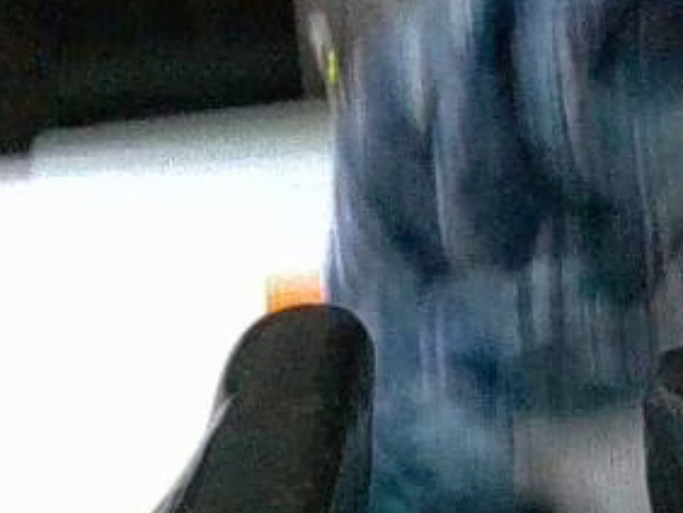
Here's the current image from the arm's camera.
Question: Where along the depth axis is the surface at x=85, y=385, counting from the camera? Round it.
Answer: 0.37 m

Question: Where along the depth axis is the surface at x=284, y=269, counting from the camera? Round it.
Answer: 0.47 m

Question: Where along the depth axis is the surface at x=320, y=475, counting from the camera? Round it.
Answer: 0.07 m

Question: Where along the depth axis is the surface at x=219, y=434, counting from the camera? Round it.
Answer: 0.07 m

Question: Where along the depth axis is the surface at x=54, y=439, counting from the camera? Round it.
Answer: 0.34 m

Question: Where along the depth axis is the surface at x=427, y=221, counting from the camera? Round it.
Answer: 0.14 m

